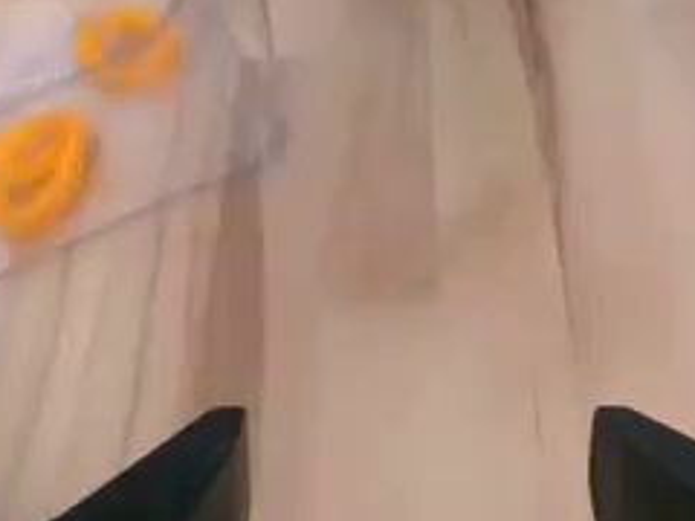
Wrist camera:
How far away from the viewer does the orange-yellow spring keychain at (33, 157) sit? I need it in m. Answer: 0.434
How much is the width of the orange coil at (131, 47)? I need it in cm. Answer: 5.5
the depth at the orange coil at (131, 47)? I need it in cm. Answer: 47.6
